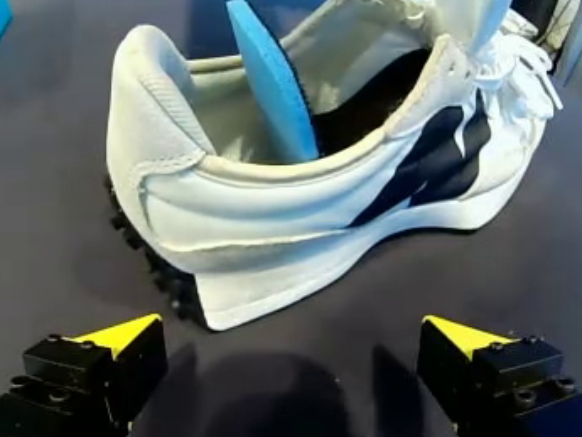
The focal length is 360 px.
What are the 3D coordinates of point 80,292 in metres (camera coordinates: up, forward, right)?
(-0.043, 0.168, -0.114)

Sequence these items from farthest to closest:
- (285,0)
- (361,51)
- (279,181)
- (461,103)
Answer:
(285,0), (361,51), (461,103), (279,181)

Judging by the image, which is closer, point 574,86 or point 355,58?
point 355,58

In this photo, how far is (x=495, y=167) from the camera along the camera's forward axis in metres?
0.172

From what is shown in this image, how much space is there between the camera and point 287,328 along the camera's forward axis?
16.5cm

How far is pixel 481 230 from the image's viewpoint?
19.7 cm

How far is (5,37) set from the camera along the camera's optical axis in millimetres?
358

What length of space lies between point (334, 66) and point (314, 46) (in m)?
0.019

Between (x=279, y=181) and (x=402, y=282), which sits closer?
(x=279, y=181)

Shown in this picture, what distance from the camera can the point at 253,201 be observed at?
109 millimetres

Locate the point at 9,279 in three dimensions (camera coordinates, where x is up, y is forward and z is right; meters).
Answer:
(-0.042, 0.167, -0.172)

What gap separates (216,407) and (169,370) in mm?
28

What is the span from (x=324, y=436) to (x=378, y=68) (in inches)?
7.23

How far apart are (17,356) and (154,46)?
17.6 centimetres

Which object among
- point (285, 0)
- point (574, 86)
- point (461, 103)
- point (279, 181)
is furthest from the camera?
point (574, 86)

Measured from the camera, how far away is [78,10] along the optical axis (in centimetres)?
38.5

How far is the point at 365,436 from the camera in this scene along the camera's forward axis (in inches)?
5.33

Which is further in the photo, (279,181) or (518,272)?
(518,272)

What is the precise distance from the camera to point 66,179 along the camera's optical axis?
0.211 meters

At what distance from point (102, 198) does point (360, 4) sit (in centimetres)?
18.5

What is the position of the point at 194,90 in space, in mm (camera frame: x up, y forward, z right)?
(49, 128, -37)

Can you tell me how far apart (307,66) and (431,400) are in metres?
0.169

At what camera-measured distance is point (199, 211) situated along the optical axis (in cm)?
10.9
